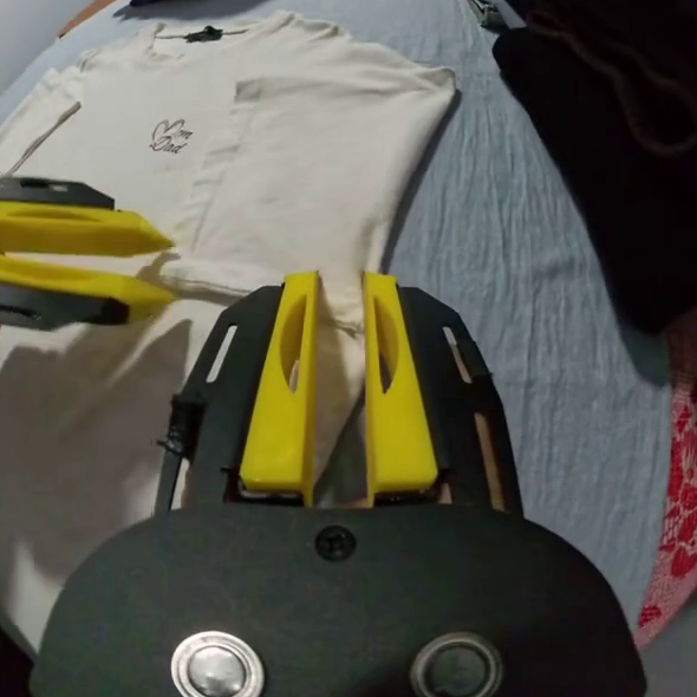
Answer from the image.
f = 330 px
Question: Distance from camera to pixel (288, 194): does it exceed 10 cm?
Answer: Yep.

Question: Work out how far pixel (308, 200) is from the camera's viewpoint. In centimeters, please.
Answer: 19.5 cm.

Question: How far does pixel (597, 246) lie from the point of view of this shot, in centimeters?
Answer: 18.6 cm.

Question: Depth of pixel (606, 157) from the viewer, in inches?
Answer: 5.8 in.

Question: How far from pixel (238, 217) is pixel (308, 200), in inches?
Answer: 1.9 in.

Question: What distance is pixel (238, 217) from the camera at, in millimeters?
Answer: 197 mm.

